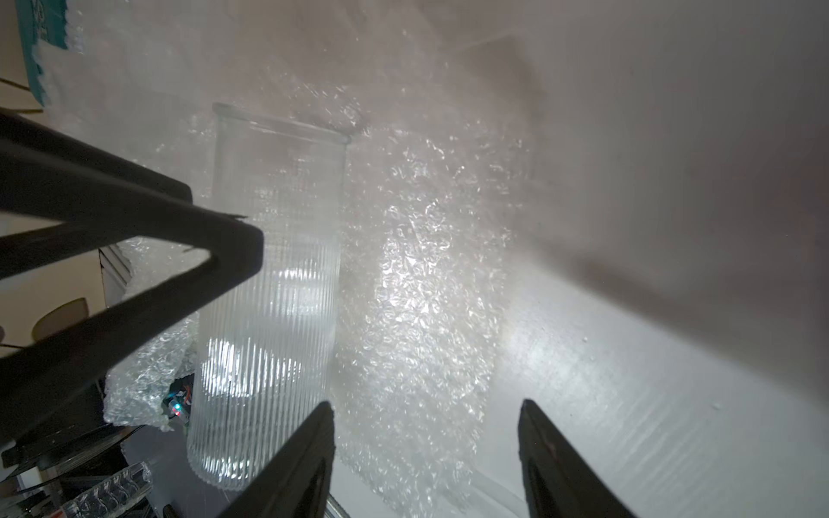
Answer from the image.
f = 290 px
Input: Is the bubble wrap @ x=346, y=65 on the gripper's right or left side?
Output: left
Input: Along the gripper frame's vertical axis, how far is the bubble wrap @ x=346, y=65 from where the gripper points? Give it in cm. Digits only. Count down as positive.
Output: -10.4
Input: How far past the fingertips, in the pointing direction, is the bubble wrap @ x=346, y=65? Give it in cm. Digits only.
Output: 12.7
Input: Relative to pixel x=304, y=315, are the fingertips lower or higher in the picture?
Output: lower
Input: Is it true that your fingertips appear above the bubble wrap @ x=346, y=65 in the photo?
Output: no
